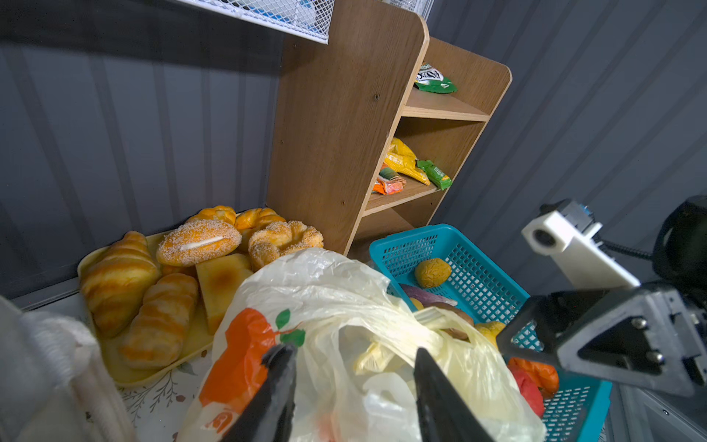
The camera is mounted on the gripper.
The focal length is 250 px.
Looking down the gripper's axis, the fingertips are behind the yellow tray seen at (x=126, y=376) by 12 cm.
Measured left/right from the fingertips, the yellow tray sits 26 cm left.
To point straight at the yellow tray, the robot's hand shifts in its camera picture down.
